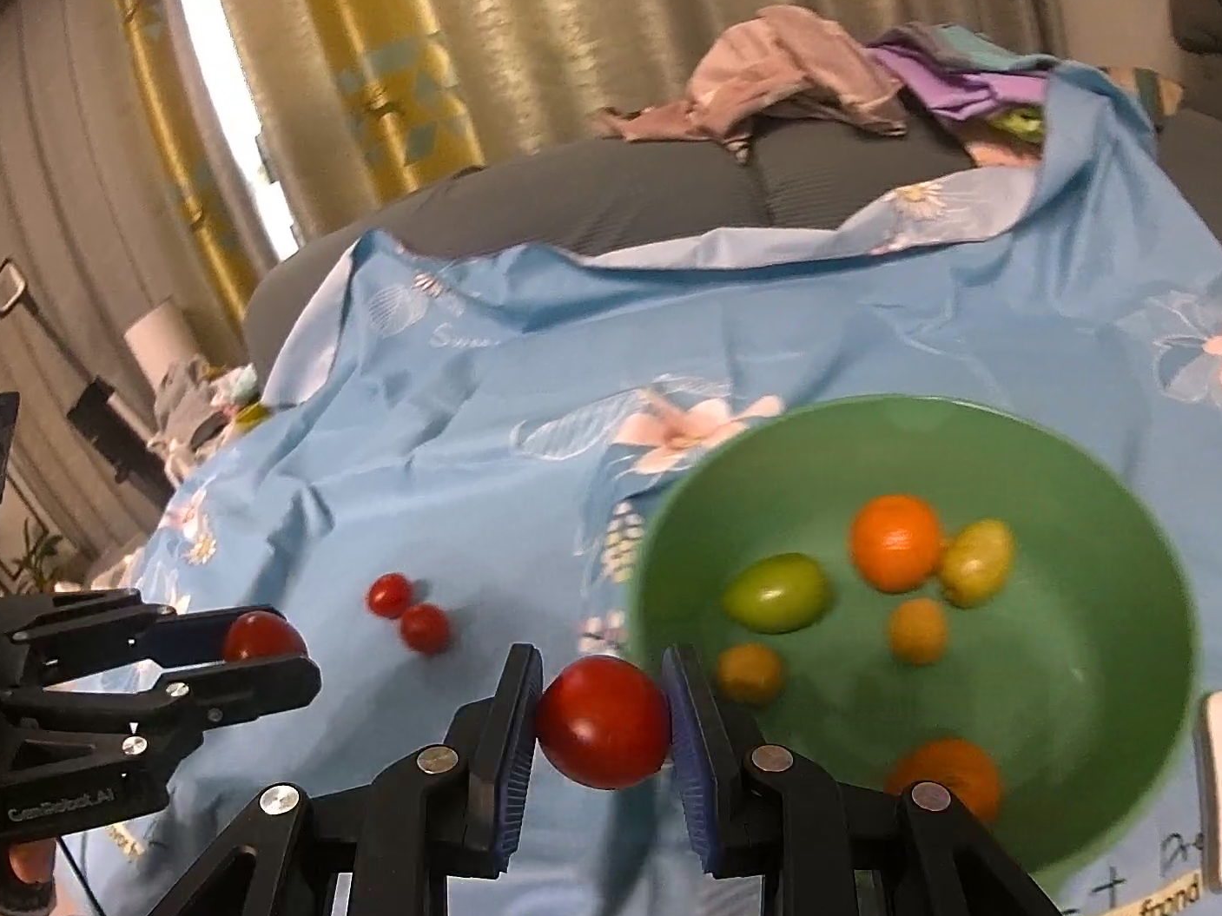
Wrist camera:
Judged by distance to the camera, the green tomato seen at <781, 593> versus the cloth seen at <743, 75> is closer.
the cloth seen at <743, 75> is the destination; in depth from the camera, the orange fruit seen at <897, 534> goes farther
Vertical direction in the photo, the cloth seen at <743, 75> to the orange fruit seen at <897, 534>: down.
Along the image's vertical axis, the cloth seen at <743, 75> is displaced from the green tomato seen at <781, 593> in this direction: up.
